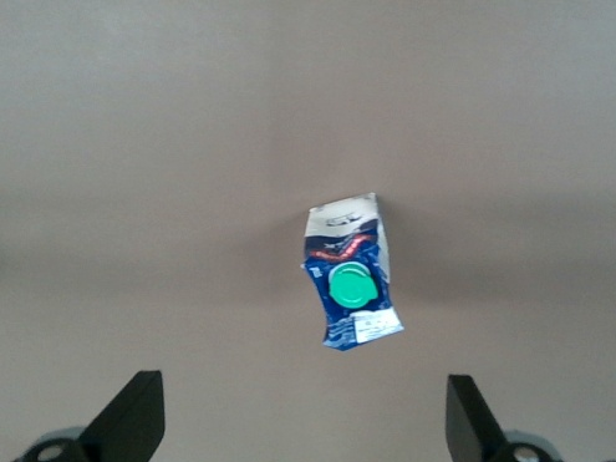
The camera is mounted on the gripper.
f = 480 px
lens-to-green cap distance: 0.36 meters.
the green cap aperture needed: 0.03 meters.
